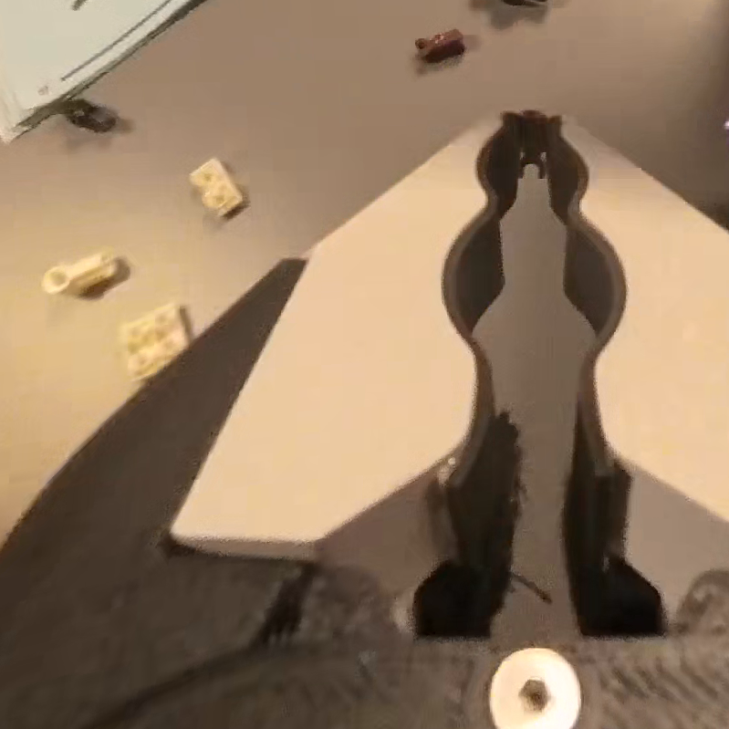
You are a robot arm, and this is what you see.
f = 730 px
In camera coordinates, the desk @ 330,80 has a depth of 8 in.
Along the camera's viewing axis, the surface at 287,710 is 2 in out.
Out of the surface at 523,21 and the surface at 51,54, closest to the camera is the surface at 523,21.
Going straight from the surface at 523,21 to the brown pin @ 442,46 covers 1 in.
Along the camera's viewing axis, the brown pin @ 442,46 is 8 in out.
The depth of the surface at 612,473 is 3 in.
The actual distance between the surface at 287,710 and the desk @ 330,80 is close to 8 in.
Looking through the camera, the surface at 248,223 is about 9 in away.
